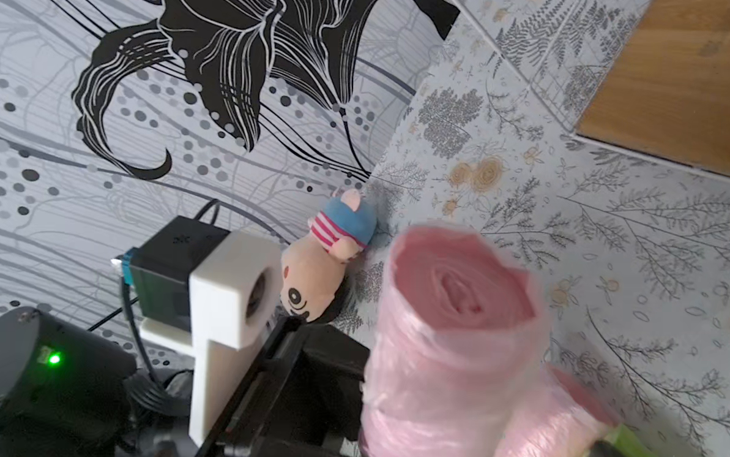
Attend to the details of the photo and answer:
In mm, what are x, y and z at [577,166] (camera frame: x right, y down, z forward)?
(191, -51, 361)

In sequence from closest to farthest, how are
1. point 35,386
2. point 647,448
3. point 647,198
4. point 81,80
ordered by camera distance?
1. point 35,386
2. point 647,448
3. point 647,198
4. point 81,80

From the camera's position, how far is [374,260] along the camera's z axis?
1.806 ft

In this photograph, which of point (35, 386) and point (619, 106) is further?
point (619, 106)

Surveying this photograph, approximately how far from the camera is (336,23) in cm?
59.6

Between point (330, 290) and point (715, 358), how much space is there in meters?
0.385

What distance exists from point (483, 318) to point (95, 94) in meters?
0.567

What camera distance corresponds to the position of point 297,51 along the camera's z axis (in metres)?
0.589

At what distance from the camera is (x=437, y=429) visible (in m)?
0.136

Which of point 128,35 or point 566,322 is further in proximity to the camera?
point 128,35

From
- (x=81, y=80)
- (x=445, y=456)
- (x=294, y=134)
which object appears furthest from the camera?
(x=294, y=134)

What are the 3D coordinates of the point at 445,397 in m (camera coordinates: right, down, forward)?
(0.025, 0.049, 0.127)

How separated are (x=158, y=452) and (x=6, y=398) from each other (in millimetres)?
125

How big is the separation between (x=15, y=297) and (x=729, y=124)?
0.787 m

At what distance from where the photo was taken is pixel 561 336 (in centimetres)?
32.2

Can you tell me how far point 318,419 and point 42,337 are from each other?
0.418 feet

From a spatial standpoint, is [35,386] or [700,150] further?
[700,150]

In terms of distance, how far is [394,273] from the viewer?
0.124m

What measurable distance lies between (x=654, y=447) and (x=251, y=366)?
0.253 meters

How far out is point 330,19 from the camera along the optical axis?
1.935 ft

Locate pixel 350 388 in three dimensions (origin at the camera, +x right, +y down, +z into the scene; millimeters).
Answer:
(-7, 75, 210)

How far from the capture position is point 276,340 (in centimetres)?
22.1

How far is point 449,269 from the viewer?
126mm
